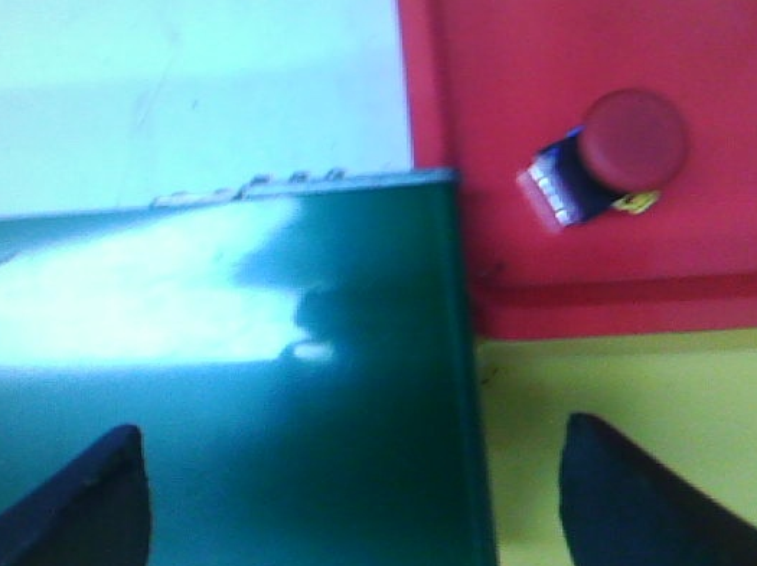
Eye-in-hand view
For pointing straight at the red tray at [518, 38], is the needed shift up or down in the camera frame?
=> For pointing at the red tray, the required shift in the wrist image is up.
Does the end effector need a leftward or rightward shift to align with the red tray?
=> In this image, the red tray sits on the gripper's right.
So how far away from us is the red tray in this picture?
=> The range from the camera to the red tray is 13 in.
